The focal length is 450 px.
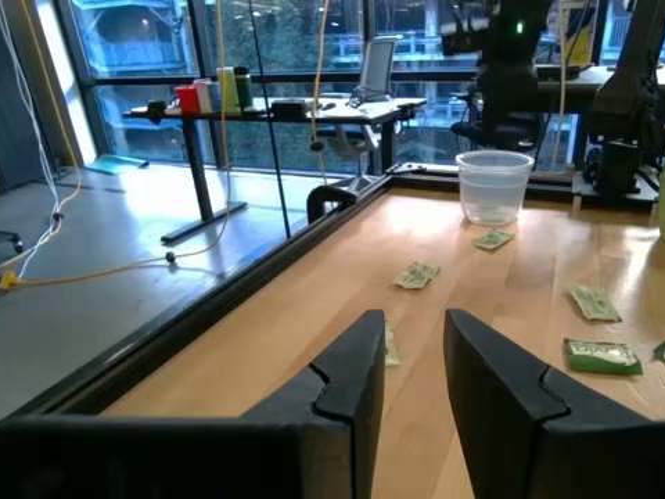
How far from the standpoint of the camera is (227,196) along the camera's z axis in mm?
3490

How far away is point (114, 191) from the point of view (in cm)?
424.9

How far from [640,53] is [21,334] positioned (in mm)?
2545

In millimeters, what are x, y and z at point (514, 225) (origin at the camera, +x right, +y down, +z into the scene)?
(255, -34, 605)

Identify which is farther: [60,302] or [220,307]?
[60,302]

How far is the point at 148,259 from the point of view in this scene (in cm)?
284.3

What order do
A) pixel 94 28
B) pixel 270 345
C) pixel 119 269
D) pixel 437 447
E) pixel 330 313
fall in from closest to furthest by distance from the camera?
pixel 437 447 → pixel 270 345 → pixel 330 313 → pixel 119 269 → pixel 94 28

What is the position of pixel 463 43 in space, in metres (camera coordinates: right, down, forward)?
(0.150, -0.236, 0.501)

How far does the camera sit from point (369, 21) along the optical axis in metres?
3.202

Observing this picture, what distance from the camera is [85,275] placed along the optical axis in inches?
107.38

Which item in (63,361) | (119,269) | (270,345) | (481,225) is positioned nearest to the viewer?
(270,345)

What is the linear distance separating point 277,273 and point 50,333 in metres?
2.099

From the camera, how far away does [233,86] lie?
2.124 meters

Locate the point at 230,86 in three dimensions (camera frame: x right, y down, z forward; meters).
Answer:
(-0.464, -0.751, 2.120)

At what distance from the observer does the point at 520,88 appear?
1.570 ft

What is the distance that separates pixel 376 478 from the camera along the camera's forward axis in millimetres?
264

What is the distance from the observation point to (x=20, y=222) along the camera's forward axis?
364.9cm

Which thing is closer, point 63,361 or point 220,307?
point 220,307

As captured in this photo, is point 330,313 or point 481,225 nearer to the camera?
point 330,313

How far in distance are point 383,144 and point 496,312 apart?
223.3 cm

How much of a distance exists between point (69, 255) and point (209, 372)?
306.1 cm

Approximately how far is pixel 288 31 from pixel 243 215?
138.4 cm

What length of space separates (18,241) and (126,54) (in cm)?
199.0
